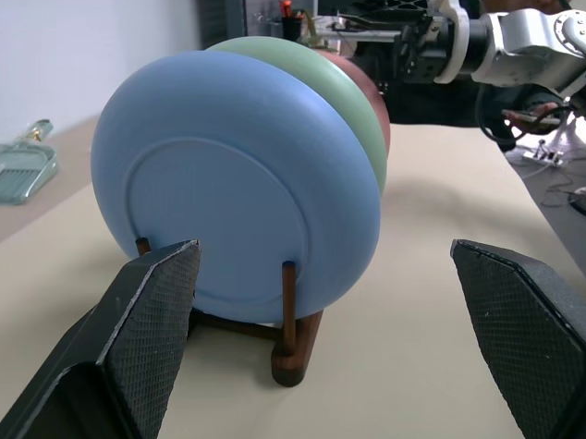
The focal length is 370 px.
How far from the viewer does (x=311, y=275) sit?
21.7cm

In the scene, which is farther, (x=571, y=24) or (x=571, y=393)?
(x=571, y=24)

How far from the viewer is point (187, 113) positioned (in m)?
0.18

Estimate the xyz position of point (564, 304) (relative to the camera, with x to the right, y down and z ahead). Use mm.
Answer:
(48, 15, 63)

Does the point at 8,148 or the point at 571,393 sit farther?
the point at 8,148

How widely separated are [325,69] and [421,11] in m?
0.16

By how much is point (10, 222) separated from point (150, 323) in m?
0.46

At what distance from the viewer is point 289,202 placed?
0.621 feet

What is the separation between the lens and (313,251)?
0.674 feet

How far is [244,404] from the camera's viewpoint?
0.747ft

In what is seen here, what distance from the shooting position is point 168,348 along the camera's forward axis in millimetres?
77

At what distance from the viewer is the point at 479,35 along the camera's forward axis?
33.9 cm

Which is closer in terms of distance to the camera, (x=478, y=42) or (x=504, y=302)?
(x=504, y=302)

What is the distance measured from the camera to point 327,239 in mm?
199

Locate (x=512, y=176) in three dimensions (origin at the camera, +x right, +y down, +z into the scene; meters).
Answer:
(0.314, -0.062, 0.516)

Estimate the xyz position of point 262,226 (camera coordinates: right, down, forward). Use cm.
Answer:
(-1.7, 0.4, 20.4)

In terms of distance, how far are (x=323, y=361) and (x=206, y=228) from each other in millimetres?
124

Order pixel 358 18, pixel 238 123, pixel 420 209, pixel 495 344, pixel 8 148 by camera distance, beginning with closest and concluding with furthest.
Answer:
pixel 495 344 < pixel 238 123 < pixel 358 18 < pixel 420 209 < pixel 8 148

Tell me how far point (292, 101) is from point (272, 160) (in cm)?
3.0

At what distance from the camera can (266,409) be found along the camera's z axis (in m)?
0.23

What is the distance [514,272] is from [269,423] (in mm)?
192

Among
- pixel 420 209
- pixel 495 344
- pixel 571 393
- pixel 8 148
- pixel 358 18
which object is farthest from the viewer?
pixel 8 148

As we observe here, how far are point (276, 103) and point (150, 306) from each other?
0.13 meters
